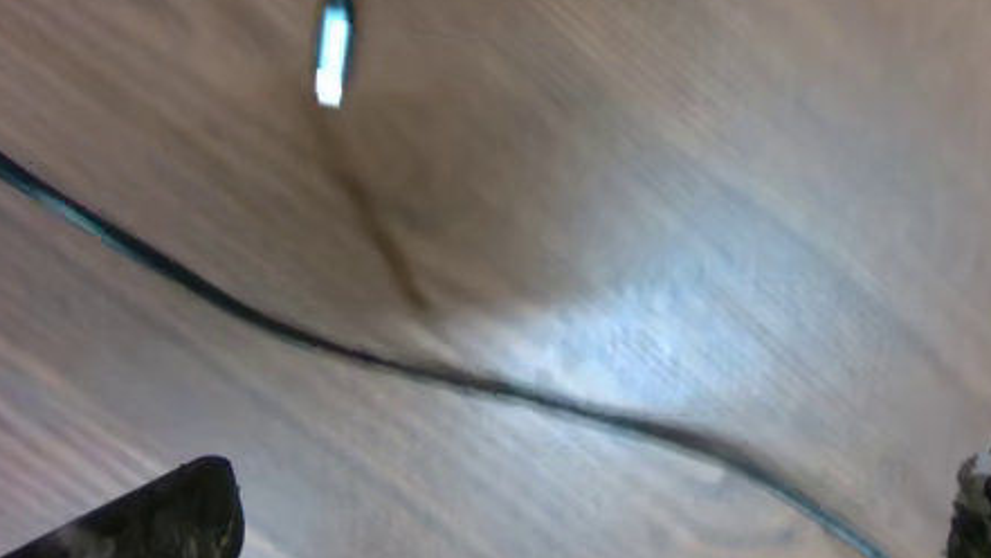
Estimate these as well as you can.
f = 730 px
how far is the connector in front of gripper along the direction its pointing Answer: approx. 7.3 inches
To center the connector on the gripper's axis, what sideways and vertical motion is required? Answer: 3.6 inches left, 1.1 inches up
